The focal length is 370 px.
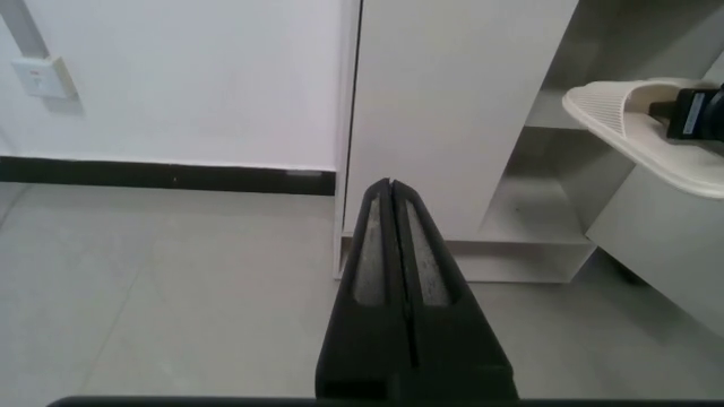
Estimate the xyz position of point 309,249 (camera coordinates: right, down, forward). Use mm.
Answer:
(-90, 79, 674)

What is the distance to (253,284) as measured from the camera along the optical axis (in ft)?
2.010

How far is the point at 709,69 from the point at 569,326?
0.421 meters

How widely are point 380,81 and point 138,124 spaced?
48.9 cm

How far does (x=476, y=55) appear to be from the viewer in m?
0.386

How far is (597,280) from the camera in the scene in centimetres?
69.6

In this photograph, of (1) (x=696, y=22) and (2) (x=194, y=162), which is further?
(2) (x=194, y=162)

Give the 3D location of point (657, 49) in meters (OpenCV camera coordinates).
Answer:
(0.398, -0.208, 0.484)

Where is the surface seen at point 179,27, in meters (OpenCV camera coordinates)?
(-0.274, -0.273, 0.562)

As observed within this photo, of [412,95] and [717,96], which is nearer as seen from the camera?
[717,96]

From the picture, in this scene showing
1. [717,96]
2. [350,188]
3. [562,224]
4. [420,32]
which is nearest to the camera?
[717,96]

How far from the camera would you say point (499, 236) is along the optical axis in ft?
1.928

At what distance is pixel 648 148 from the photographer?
27.9 centimetres

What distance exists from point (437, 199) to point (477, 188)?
57 mm

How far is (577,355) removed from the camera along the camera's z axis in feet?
1.937

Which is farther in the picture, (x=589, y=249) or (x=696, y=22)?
(x=589, y=249)

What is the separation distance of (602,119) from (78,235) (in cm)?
78.1

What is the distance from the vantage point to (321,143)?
27.50 inches

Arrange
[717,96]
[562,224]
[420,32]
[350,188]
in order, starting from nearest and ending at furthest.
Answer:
[717,96], [420,32], [350,188], [562,224]

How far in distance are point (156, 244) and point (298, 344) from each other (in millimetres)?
313

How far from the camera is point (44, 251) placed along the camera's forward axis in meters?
0.615

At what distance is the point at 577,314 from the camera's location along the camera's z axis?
643 mm

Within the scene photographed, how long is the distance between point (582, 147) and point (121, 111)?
792mm
